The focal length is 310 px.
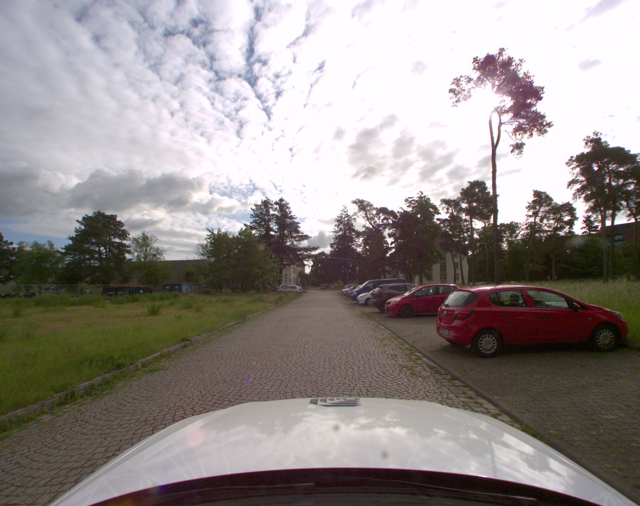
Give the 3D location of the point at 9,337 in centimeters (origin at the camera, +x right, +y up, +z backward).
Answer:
(-906, -246, -916)

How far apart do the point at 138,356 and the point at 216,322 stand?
5637 mm

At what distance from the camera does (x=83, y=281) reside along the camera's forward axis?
6425 centimetres

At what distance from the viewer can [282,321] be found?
1308cm

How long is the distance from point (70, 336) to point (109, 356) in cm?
487

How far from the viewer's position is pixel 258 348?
7.43 m

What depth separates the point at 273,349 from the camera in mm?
7166

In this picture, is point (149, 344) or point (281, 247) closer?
point (149, 344)

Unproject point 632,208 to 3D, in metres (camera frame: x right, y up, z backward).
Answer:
(43.86, 6.10, -42.55)

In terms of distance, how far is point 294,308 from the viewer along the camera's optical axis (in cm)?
2071

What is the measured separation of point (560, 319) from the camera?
244 inches

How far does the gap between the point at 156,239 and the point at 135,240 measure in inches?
212

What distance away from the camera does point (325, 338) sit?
8.48 meters

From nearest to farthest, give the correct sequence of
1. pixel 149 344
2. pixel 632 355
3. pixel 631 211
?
pixel 632 355 → pixel 149 344 → pixel 631 211

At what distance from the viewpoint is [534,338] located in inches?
245

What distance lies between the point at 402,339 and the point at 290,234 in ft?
210

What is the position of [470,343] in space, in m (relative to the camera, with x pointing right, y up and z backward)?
(3.19, -1.89, -6.27)

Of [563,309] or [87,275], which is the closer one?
[563,309]

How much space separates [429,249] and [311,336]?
173 feet

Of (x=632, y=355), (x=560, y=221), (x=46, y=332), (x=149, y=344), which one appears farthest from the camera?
(x=560, y=221)

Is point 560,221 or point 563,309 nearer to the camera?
point 563,309

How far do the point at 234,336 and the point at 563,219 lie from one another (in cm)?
7402

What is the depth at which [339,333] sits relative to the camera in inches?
370
